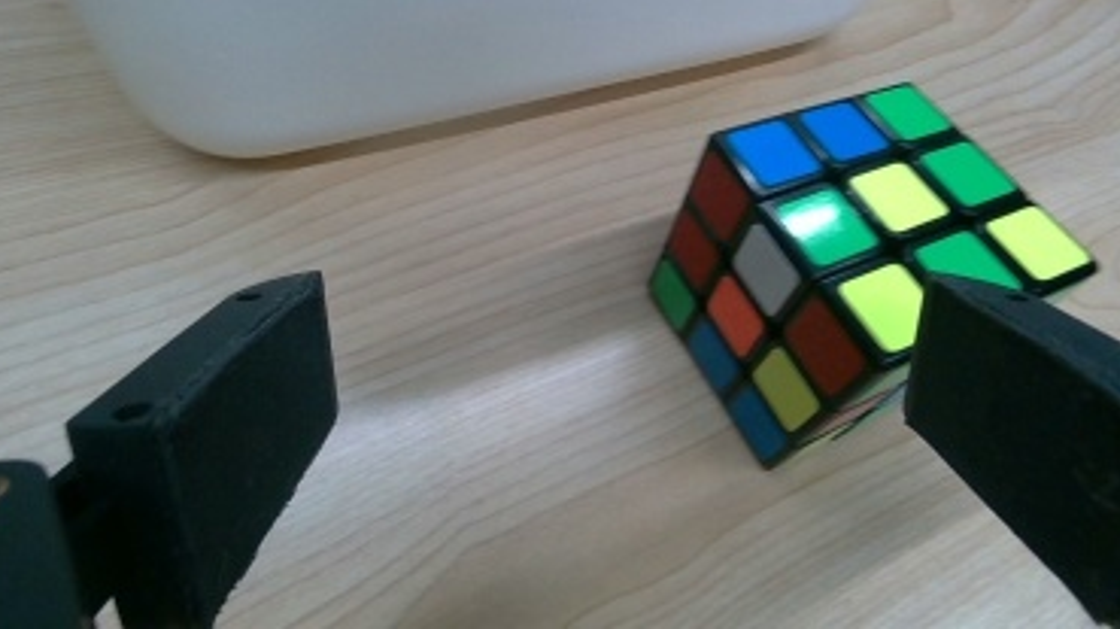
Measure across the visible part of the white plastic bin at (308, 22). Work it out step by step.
Physical size ≈ 22.2 cm
Edges: (89, 28), (827, 28)
Apparent size = 827 - 89 = 738 px
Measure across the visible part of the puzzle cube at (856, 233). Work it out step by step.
Physical size ≈ 7.6 cm
Edges: (687, 341), (983, 152)
Apparent size = sqrt((983 - 687)^2 + (341 - 152)^2) = 351 px
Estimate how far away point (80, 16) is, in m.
0.150
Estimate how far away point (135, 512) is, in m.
0.060
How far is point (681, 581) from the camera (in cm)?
13.8
